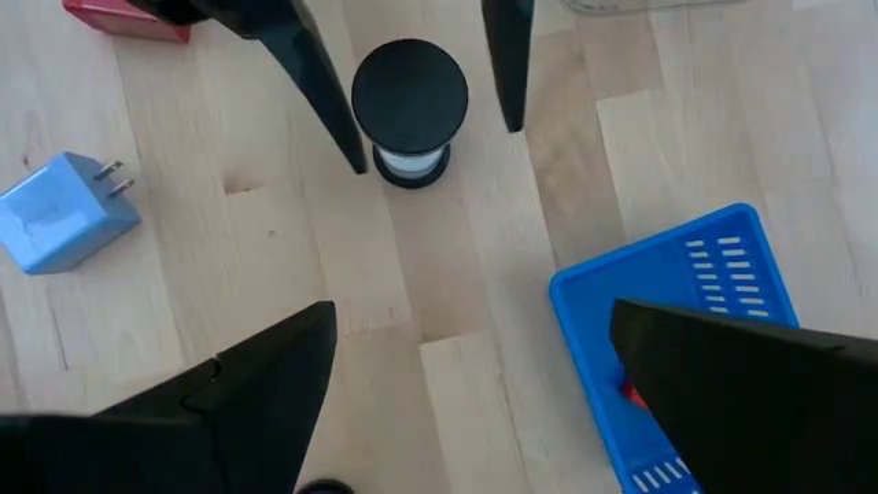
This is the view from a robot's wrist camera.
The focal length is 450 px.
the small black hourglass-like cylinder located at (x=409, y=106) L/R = left
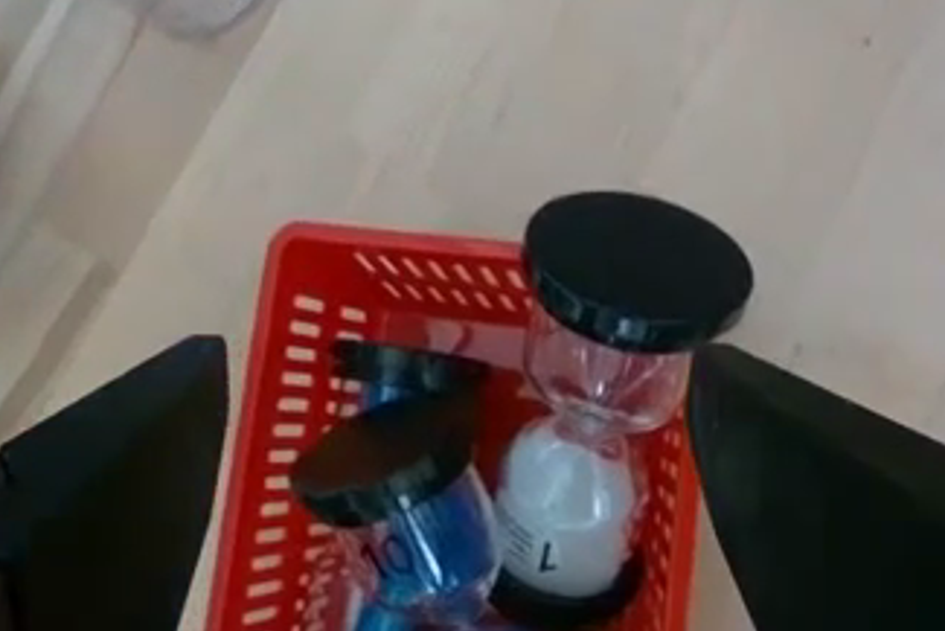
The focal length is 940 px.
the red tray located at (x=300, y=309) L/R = left
